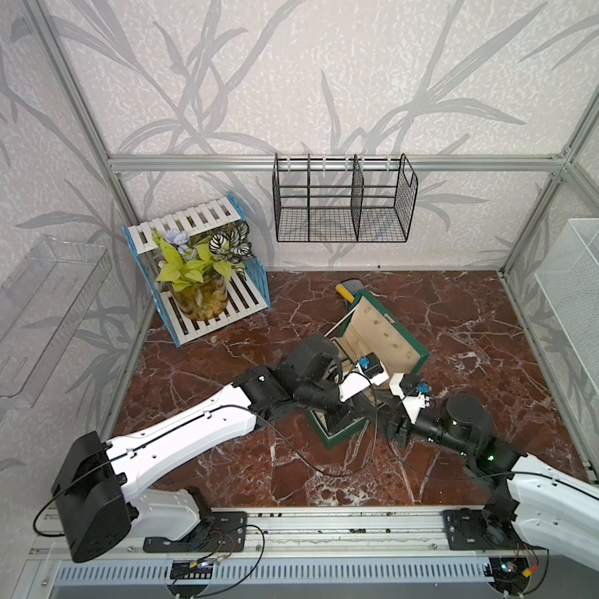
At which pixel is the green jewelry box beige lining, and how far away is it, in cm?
(375, 345), 90.1 cm
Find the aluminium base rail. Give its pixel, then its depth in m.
(362, 553), 0.735 m
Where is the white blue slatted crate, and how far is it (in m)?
(199, 269), 0.893 m
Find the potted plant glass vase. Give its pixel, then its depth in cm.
(197, 274), 86.7 cm
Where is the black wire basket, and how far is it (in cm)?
(317, 200), 107.5 cm
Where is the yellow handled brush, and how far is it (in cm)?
(347, 289), 115.4 cm
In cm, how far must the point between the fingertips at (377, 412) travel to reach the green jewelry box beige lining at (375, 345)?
23.2
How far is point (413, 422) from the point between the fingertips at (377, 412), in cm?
6.7
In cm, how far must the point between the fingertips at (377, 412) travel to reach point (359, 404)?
8.8
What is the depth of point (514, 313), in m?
1.13
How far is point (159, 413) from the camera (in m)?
0.92
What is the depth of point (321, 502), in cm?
78.9
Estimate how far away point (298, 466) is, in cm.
83.7
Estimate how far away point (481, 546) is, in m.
0.73
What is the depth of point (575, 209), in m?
0.96
